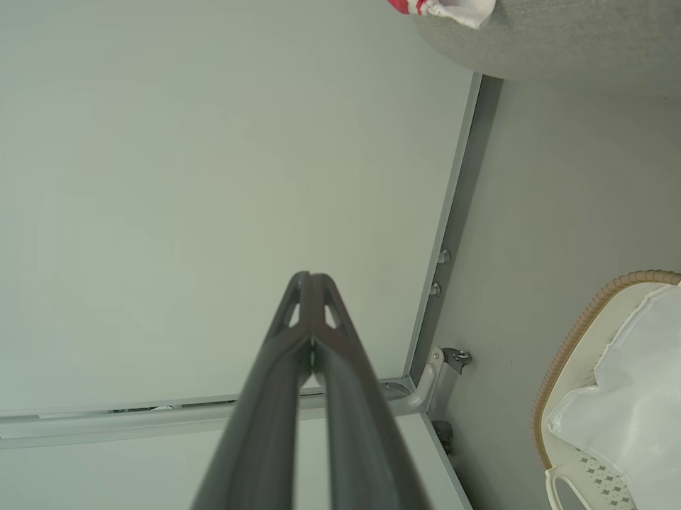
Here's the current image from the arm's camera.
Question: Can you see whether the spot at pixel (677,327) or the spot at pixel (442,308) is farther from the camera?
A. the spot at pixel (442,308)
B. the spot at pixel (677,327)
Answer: A. the spot at pixel (442,308)

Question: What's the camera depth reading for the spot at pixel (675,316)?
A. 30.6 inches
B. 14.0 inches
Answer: B. 14.0 inches

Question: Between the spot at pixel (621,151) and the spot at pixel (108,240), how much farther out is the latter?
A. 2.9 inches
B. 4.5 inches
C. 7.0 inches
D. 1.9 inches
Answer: B. 4.5 inches

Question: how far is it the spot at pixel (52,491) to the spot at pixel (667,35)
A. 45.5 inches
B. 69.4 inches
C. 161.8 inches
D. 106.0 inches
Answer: A. 45.5 inches

